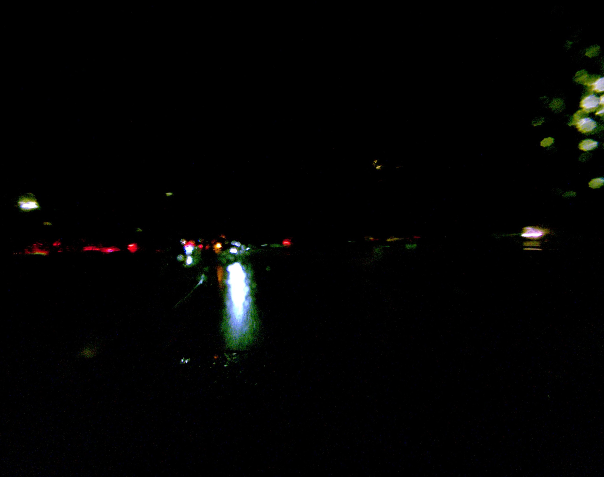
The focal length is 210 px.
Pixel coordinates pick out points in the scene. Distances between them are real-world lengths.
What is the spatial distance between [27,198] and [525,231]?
4305 centimetres

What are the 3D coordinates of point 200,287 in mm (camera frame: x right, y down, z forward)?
(-3671, 1661, 7564)

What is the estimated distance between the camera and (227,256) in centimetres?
1578

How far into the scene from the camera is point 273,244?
3336 cm

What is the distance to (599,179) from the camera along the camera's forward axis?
3260cm

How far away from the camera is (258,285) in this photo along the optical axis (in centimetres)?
766

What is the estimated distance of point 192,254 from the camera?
88.3 feet

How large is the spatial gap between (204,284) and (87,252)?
4.80 meters

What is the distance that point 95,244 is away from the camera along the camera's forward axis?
786cm

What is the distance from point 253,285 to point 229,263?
27.5ft

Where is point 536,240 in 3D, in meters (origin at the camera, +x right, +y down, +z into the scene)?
(27.05, -0.08, 24.56)

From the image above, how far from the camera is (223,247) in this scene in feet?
53.3

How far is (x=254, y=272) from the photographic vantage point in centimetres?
1059

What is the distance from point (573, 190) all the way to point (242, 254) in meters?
53.6

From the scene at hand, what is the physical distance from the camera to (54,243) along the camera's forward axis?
6651 mm

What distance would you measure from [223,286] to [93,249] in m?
5.27

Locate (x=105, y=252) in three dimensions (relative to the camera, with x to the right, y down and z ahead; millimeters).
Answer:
(-8244, 487, 8852)
